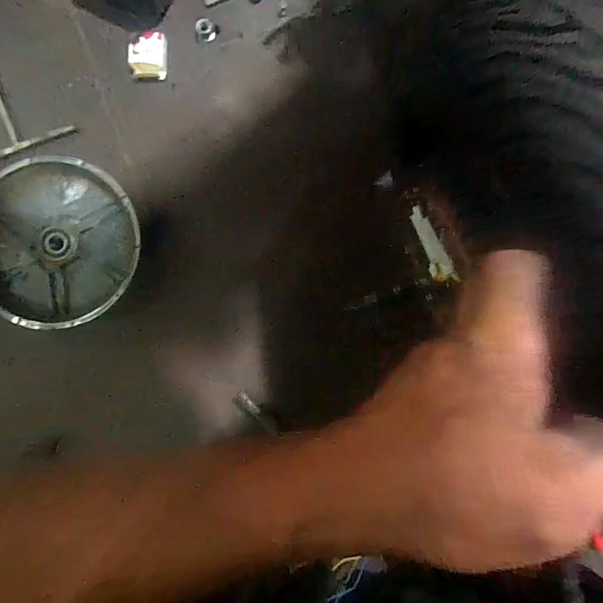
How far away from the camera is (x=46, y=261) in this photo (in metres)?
0.458

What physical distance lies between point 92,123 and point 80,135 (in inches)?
0.99

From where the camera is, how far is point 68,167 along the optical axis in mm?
456

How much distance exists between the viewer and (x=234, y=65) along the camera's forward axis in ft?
1.623

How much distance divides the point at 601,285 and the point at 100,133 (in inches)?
23.24

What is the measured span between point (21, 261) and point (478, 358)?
1.876 ft

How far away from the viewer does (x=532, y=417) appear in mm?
103

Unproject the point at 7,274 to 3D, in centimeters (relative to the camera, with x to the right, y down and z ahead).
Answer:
(-40.0, -3.7, 45.6)

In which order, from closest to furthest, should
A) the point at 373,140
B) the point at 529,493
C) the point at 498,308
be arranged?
the point at 529,493 < the point at 498,308 < the point at 373,140

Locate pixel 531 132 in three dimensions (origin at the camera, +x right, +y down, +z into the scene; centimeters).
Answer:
(9.8, -7.2, 14.2)

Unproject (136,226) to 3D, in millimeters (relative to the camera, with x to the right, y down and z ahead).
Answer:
(-220, -100, 447)

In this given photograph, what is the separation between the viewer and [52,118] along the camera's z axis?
0.487 m

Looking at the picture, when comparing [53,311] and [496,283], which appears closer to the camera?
[496,283]

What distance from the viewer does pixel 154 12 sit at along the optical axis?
492 millimetres

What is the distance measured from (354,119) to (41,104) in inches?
17.70

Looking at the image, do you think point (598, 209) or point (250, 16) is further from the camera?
point (250, 16)

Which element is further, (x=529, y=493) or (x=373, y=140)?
(x=373, y=140)

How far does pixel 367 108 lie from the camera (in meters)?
0.451

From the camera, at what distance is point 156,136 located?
0.488m

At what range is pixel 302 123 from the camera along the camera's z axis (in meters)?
0.477

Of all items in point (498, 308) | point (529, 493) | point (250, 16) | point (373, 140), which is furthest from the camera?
point (250, 16)

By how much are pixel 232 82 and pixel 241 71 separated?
0.070 ft
